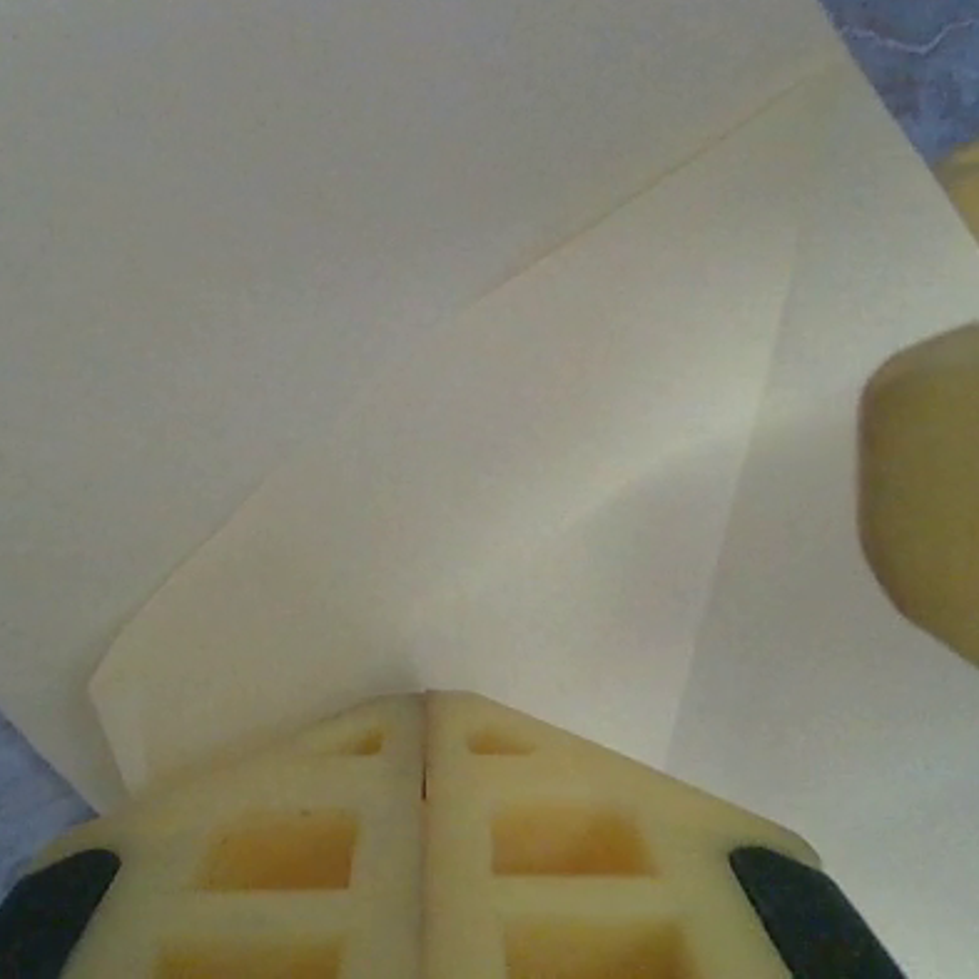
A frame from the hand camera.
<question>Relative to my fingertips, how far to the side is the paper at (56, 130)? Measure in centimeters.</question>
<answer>left 2.7</answer>
